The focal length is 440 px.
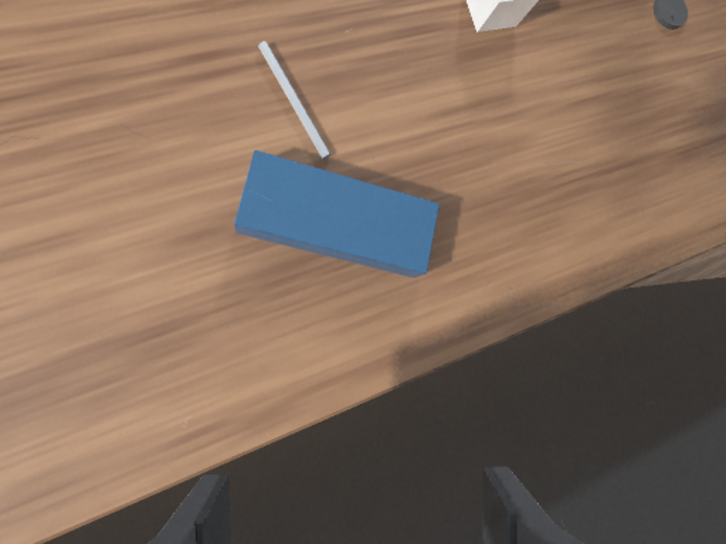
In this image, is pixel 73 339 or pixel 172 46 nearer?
pixel 73 339

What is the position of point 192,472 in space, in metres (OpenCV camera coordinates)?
(-0.078, 0.091, 0.200)

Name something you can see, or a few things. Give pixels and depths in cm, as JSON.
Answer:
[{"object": "block", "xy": [336, 216], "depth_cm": 21.1}]

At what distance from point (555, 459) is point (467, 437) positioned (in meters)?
0.12

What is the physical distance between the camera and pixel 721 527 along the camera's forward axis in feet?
0.80

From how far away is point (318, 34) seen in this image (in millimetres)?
242

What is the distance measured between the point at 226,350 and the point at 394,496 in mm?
282

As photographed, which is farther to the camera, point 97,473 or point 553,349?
point 553,349

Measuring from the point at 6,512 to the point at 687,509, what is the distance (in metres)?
0.36

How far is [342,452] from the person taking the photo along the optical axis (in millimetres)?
582

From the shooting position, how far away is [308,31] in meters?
0.24

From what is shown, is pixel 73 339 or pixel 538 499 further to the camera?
pixel 538 499

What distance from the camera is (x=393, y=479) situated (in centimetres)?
44.9

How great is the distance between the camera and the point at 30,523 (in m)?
0.18

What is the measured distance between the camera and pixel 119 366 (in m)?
0.20

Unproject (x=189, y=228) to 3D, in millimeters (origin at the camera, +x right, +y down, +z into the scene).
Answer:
(-84, -21, 214)

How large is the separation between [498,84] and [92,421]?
278 millimetres

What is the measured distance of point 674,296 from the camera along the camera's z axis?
750 mm
